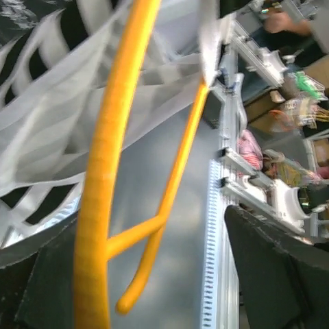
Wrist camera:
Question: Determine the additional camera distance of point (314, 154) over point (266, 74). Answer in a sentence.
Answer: My estimate is 188.1 cm.

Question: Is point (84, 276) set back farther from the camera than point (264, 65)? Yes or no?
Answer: No

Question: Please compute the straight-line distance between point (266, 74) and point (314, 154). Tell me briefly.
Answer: Somewhere around 231.7 cm.

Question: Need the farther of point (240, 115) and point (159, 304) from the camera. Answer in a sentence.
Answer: That would be point (240, 115).

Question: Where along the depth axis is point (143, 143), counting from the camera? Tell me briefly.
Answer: 63.1 cm.

